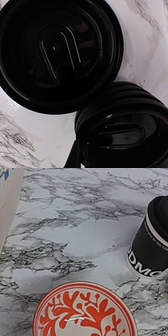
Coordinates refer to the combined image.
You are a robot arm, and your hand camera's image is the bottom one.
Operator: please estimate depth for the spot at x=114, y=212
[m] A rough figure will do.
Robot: About 0.46 metres.
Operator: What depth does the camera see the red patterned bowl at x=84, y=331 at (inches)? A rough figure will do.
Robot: About 11 inches.
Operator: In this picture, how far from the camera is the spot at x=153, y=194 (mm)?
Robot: About 540 millimetres.
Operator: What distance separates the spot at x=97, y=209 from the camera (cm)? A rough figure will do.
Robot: About 45 centimetres.
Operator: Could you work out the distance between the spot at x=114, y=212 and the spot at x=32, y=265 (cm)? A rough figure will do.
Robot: About 20 centimetres.
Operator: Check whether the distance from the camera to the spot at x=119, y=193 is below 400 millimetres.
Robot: No.
